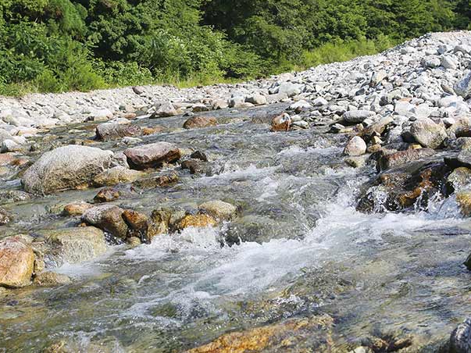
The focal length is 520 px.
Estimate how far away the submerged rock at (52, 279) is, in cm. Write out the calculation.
Endpoints: (33, 279), (70, 277)
Real size: about 30.1 cm
Size in the image = sqrt((70 - 33)^2 + (279 - 277)^2) = 37 px
Depth = focal length * real size / size in the image = 520 * 30.1 / 37 = 423.0 cm
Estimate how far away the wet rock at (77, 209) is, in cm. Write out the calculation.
Endpoints: (63, 207), (93, 206)
Real size: about 33.7 cm
Size in the image = sqrt((93 - 63)^2 + (207 - 206)^2) = 30 px
Depth = focal length * real size / size in the image = 520 * 33.7 / 30 = 584.1 cm
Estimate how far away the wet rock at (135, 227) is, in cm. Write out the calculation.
Endpoints: (140, 212), (140, 241)
Real size: about 30.0 cm
Size in the image = 241 - 212 = 29 px
Depth = focal length * real size / size in the image = 520 * 30.0 / 29 = 537.9 cm
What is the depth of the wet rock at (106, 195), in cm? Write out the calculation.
Endpoints: (93, 198), (119, 195)
Real size: about 32.6 cm
Size in the image = sqrt((119 - 93)^2 + (198 - 195)^2) = 26 px
Depth = focal length * real size / size in the image = 520 * 32.6 / 26 = 652.0 cm
